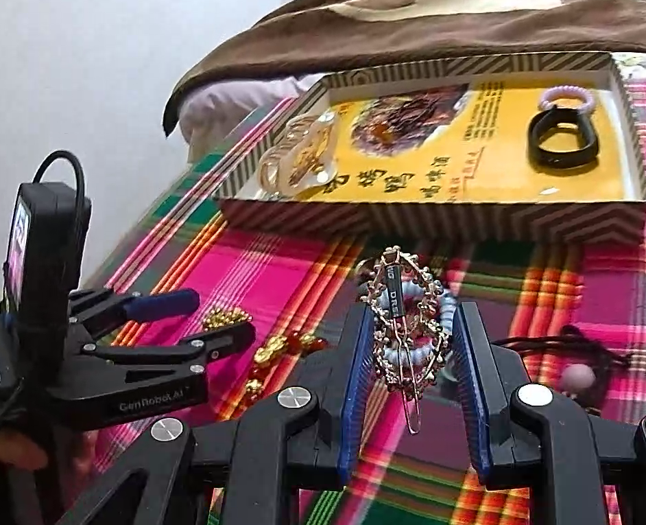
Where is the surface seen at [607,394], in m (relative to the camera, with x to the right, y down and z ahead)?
(0.126, 0.066, 0.156)

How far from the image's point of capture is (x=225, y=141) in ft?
1.712

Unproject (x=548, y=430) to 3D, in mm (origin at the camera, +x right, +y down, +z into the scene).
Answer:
(39, 33, 66)

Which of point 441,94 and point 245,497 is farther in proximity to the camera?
point 441,94

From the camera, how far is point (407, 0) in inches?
31.53

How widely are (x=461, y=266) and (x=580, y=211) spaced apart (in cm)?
7.9

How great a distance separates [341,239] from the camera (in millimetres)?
305

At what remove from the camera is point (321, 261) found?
0.296 meters

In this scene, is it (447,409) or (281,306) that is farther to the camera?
(281,306)

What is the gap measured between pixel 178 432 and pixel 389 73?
0.439 metres

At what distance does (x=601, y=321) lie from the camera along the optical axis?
0.595 ft

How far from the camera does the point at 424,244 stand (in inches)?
10.58

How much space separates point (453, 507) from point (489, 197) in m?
0.201

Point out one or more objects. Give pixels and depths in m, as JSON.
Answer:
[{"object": "hair clip", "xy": [406, 320], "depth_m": 0.129}]

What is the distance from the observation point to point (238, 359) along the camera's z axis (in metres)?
0.261

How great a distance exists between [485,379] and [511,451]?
0.019 m

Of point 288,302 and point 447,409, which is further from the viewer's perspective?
point 288,302

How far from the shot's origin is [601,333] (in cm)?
17.7
